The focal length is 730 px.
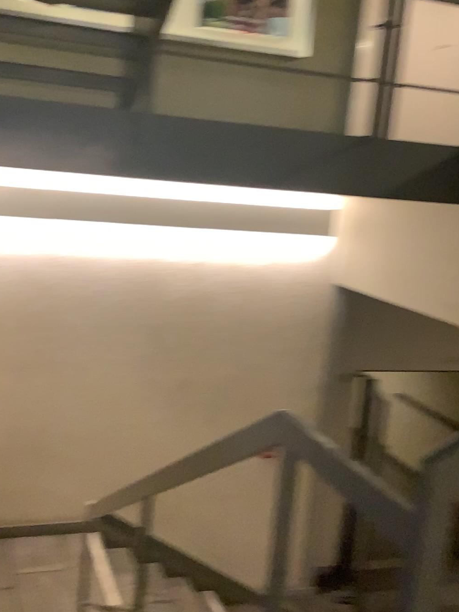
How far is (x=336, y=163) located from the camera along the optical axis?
4.26 m

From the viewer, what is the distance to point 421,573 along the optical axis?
1311 millimetres

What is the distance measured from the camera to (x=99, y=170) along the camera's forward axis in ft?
12.7

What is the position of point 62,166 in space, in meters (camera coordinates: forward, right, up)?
(3.79, -0.88, 0.74)

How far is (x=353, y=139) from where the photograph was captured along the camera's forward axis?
4.32 metres

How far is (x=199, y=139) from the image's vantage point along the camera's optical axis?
3.98 metres

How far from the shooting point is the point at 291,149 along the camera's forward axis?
165 inches

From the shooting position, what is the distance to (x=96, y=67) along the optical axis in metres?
3.57

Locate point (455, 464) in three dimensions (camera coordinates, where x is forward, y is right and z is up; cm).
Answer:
(122, 37, -26)

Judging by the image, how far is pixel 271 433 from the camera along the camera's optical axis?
205 cm

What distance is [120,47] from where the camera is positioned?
11.4 ft

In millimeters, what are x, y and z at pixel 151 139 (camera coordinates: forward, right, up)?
(3891, -423, 902)
